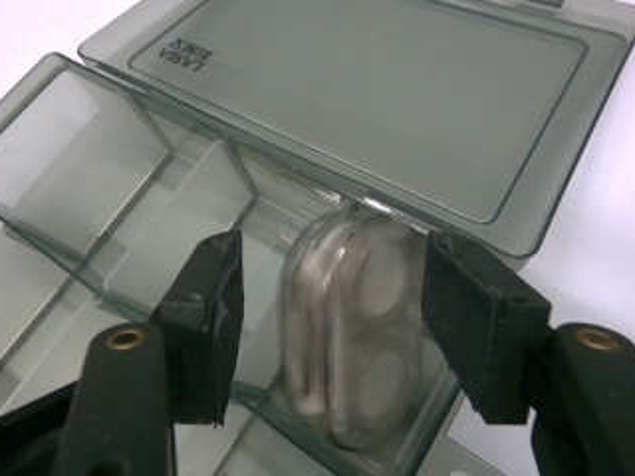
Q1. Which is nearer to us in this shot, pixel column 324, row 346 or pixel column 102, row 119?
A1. Pixel column 324, row 346.

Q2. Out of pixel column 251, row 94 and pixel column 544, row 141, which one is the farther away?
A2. Pixel column 251, row 94.

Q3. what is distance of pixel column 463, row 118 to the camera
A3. 0.175 m.

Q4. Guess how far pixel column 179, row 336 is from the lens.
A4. 0.063 m.

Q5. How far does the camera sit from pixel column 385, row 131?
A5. 0.177 m.

